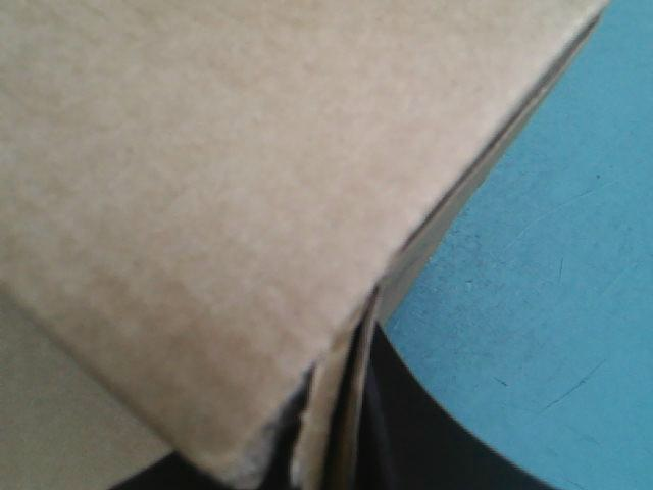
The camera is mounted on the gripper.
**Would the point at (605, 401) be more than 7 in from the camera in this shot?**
yes

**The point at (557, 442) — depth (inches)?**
9.3

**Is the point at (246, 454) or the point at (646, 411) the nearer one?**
point at (246, 454)

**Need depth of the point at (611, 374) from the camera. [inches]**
9.6

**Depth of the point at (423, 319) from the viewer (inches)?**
10.0

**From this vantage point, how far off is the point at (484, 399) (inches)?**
9.5

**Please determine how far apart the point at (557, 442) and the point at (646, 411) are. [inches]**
1.8

